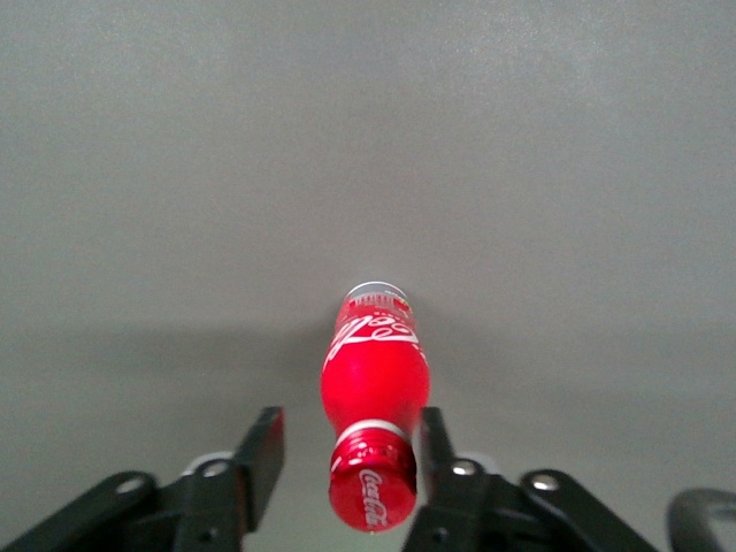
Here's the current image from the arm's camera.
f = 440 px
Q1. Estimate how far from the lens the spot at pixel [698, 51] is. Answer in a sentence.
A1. The distance from the camera to the spot at pixel [698, 51] is 10.7 inches.

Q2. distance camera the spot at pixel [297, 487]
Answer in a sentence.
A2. The estimated depth of the spot at pixel [297, 487] from the camera is 13.3 inches.

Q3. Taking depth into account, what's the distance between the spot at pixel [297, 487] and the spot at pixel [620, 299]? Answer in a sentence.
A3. In the real scene, the spot at pixel [297, 487] and the spot at pixel [620, 299] are separated by 10.8 inches, point to point.

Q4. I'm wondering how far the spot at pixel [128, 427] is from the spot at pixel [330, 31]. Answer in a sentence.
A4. Taking depth into account, the spot at pixel [330, 31] and the spot at pixel [128, 427] are 12.2 inches apart.

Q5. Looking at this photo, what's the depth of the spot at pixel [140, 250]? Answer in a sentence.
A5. The distance from the camera to the spot at pixel [140, 250] comes out to 11.8 inches.

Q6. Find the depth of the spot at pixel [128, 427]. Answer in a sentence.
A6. The spot at pixel [128, 427] sits 12.9 inches from the camera.

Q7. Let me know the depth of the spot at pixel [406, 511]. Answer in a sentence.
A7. Along the camera's viewing axis, the spot at pixel [406, 511] is 5.3 inches out.

